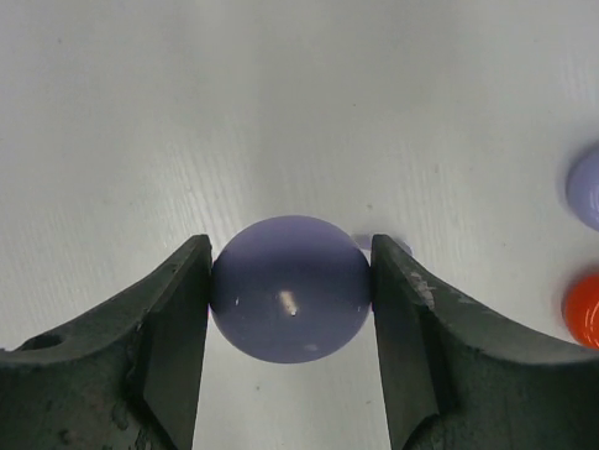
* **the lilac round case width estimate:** 0.04 meters
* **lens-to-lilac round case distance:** 0.13 meters
